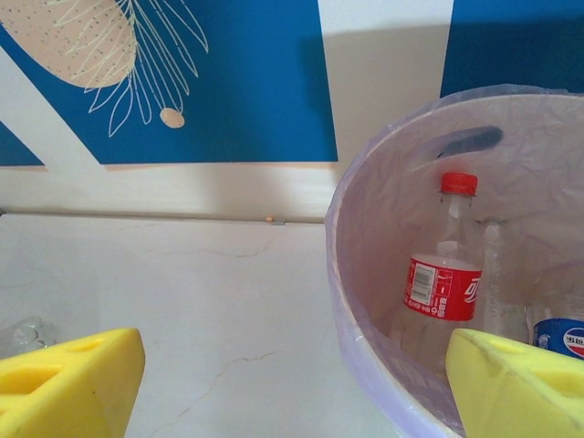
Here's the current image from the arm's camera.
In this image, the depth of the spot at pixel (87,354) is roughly 7.5 centimeters.
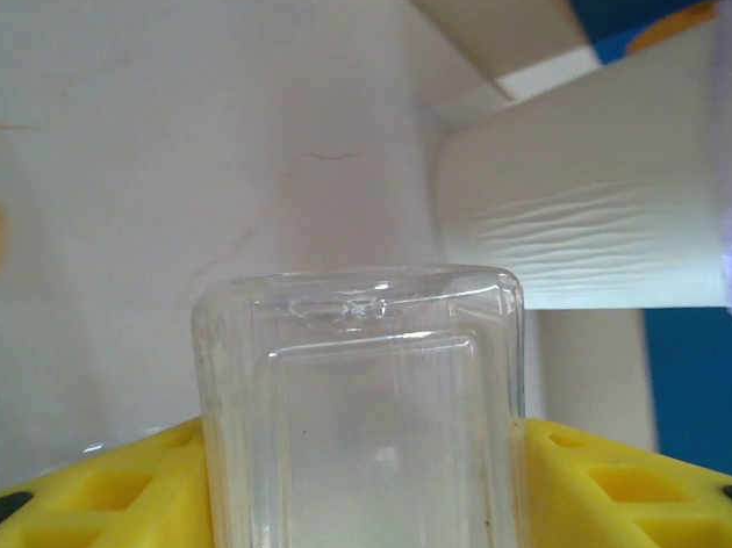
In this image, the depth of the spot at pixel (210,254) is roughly 26.6 centimeters.
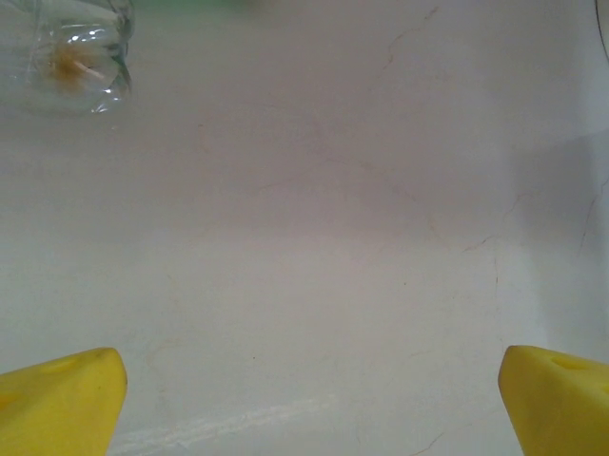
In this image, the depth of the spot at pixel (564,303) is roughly 33.8 centimeters.
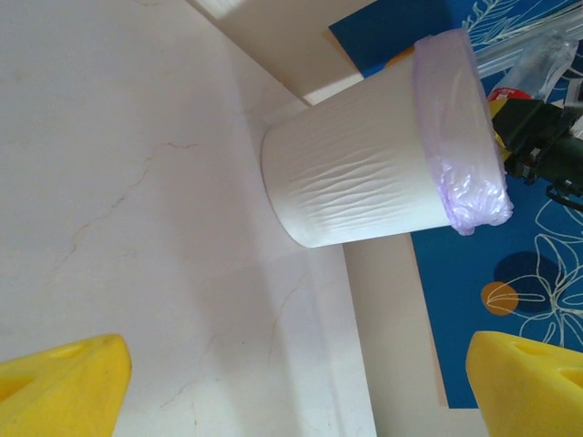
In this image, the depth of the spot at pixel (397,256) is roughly 76.5 centimeters.
